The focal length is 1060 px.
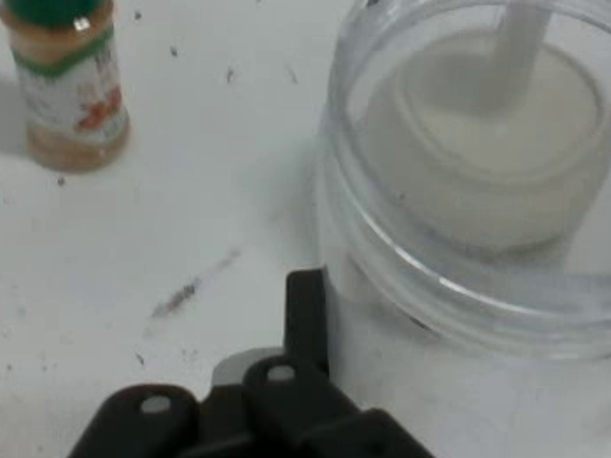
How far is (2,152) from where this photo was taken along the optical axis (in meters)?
0.400

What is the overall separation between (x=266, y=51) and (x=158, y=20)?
0.048m

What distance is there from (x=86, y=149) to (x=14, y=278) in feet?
0.177

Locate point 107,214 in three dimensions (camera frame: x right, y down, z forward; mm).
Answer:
(-72, -5, 387)

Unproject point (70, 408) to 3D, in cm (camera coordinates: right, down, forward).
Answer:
(-7.5, 5.8, 34.4)

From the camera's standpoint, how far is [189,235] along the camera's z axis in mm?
384

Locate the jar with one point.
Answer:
[548,147]

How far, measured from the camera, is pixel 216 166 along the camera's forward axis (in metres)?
0.403

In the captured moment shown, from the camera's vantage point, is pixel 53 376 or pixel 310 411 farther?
pixel 53 376

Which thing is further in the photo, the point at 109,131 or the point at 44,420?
the point at 109,131

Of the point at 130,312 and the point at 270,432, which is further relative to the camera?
the point at 130,312

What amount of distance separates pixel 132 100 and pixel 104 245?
0.227 feet

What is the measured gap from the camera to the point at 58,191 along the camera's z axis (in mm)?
392

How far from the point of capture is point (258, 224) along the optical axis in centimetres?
38.9

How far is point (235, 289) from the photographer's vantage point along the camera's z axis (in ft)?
1.223

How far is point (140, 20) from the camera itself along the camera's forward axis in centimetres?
44.3

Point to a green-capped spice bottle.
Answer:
[60,35]

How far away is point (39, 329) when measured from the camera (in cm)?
35.9

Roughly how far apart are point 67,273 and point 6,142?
65mm
